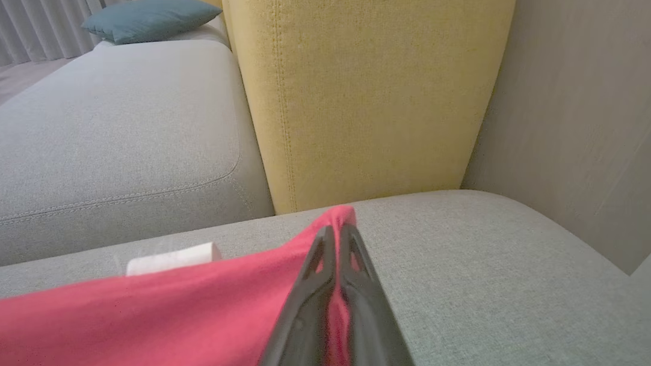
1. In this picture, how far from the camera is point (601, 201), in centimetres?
30.5 centimetres.
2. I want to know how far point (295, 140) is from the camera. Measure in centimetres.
36.2 centimetres.
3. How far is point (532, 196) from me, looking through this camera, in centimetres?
38.2 centimetres.
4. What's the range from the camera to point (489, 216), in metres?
0.299 metres.
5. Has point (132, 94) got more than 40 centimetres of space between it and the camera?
Yes.
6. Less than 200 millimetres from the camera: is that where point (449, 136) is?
No.
